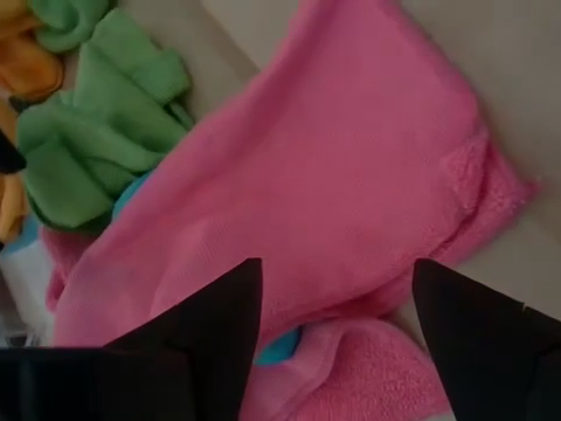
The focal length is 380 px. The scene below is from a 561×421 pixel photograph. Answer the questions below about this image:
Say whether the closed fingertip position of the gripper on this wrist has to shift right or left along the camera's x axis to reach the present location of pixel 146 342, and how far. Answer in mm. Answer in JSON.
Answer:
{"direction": "left", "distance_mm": 40}

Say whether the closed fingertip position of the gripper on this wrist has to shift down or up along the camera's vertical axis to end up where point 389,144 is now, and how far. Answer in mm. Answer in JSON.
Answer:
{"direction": "up", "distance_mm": 49}

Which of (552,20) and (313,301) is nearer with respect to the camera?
(552,20)

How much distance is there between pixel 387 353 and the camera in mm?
166

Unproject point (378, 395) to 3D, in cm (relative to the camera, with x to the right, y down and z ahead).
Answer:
(4.4, 8.4, 16.7)

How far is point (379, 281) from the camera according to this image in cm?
16.8

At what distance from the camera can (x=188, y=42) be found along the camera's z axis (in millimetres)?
248

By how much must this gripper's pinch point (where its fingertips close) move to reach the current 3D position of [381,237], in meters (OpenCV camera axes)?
(0.028, -0.007, 0.062)

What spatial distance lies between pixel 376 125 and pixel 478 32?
0.05m

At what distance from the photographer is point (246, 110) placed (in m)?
0.18

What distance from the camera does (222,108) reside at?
188mm

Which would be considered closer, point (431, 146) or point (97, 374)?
point (97, 374)

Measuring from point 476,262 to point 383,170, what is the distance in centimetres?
5.5

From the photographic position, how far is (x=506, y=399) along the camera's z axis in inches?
2.46

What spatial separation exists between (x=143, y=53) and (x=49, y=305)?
18.3 centimetres

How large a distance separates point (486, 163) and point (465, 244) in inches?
1.29

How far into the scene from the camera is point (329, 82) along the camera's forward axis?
17.7cm

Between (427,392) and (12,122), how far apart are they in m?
0.43

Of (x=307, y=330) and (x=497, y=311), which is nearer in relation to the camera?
(x=497, y=311)

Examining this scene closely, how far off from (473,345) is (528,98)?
3.98 inches

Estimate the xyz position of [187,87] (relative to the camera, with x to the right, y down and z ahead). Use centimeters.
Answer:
(-5.9, -7.9, 24.7)

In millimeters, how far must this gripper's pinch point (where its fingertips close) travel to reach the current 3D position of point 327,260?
71

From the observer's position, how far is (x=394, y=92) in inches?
6.24

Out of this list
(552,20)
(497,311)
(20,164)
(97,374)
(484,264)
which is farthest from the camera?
(20,164)

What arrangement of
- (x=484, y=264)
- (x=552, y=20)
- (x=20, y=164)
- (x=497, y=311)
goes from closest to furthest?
(x=497, y=311)
(x=552, y=20)
(x=484, y=264)
(x=20, y=164)

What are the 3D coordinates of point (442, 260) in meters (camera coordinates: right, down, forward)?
(0.066, 0.020, 0.150)

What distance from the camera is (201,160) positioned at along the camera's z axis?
7.81 inches
